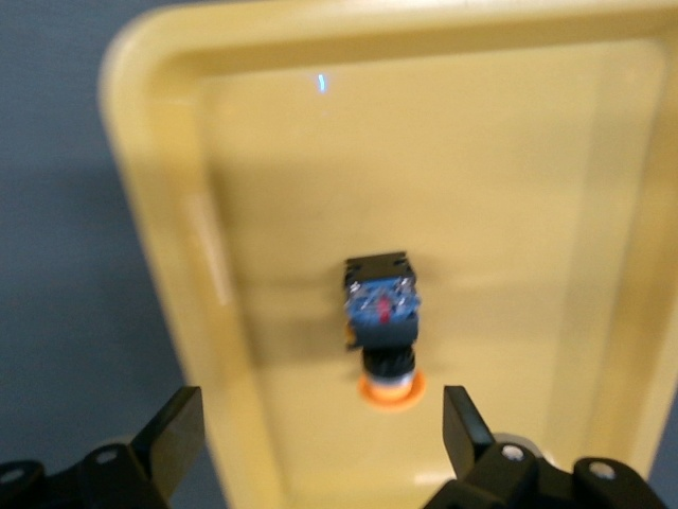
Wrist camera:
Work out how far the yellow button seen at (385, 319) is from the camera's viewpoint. approximately 7.9 inches
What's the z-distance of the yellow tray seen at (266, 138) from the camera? approximately 7.6 inches
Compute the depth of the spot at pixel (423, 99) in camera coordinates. approximately 7.4 inches
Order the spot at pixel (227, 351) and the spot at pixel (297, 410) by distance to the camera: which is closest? the spot at pixel (227, 351)
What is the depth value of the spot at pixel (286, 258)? approximately 8.6 inches
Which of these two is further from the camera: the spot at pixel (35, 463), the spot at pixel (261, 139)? the spot at pixel (261, 139)
